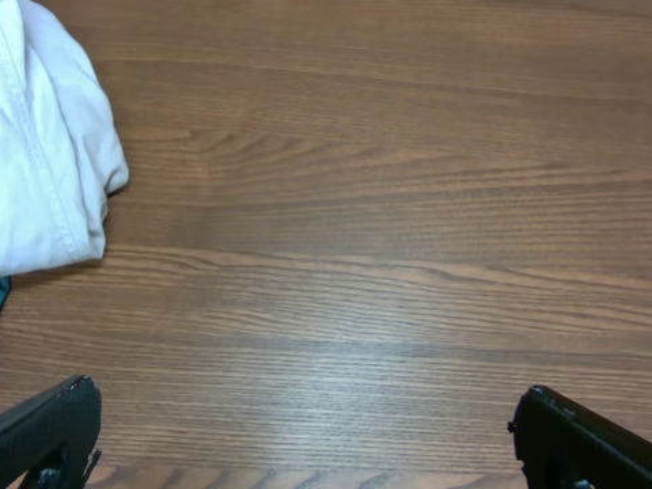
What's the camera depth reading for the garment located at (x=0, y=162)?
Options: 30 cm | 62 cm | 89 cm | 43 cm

30 cm

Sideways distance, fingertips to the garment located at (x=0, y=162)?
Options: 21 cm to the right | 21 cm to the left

21 cm to the left

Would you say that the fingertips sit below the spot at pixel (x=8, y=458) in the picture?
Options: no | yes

no

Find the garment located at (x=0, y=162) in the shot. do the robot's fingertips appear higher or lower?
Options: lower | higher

lower

